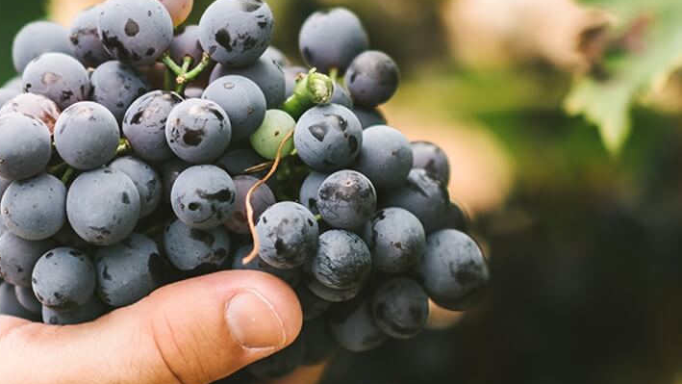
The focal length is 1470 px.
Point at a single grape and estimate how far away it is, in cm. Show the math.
Pixel: (103, 206)
Edge pixels: (101, 168), (105, 245)
Apparent span = sqrt((105 - 101)^2 + (245 - 168)^2) = 77 px
Real span: about 1.7 cm
Distance from the camera = focal length * real span / apparent span = 1470 * 1.7 / 77 = 32.5 cm
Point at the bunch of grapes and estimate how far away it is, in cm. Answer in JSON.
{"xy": [199, 174], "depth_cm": 32.3}
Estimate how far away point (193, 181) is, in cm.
32.2
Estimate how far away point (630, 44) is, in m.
0.42
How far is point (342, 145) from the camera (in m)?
0.33
